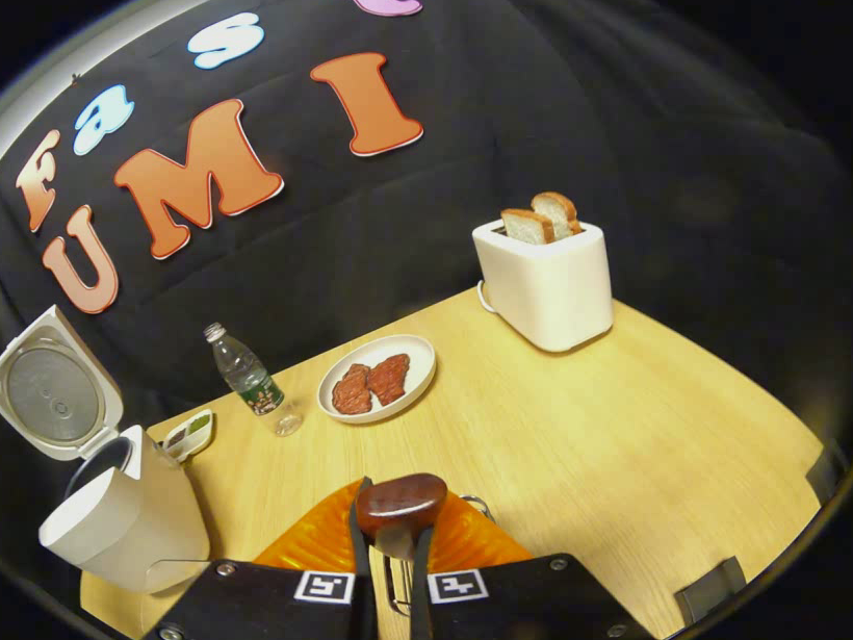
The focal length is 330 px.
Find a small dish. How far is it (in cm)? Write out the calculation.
Position in the image: (401, 343)
Opposite edges: (321, 409), (434, 352)
Size in the image = √((434 − 321)² + (409 − 352)²) = 127 px
Physical size ≈ 19.9 cm
Depth = focal length × physical size ÷ size in the image = 330 × 19.9 ÷ 127 = 51.7 cm
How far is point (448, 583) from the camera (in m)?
0.061
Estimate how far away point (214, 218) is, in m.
0.595
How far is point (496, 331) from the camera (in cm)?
50.3
